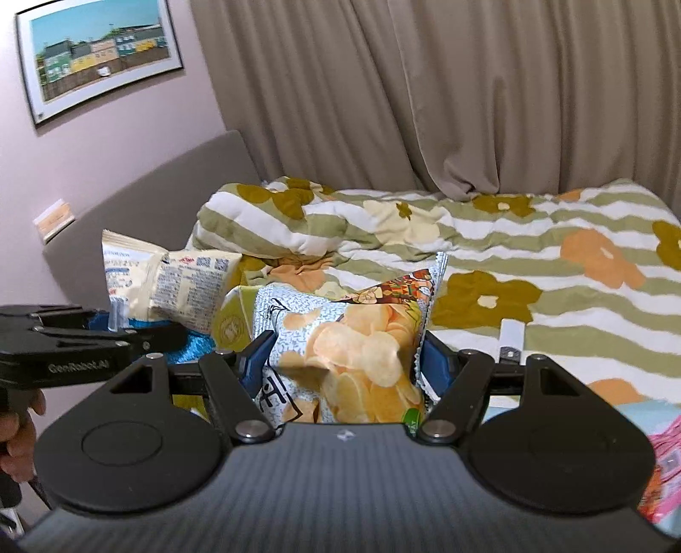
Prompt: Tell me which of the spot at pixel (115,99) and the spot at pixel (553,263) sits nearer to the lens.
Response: The spot at pixel (553,263), it seems.

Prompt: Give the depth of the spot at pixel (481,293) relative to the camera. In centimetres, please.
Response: The spot at pixel (481,293) sits about 73.8 centimeters away.

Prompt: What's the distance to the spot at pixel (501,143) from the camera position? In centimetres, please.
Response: 103.4 centimeters, roughly.

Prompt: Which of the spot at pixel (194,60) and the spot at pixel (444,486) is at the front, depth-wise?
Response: The spot at pixel (444,486), it seems.

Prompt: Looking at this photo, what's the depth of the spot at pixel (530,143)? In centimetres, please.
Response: The spot at pixel (530,143) sits about 100.3 centimeters away.

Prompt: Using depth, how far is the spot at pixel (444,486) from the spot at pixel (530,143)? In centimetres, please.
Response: Around 128.4 centimeters, point to point.

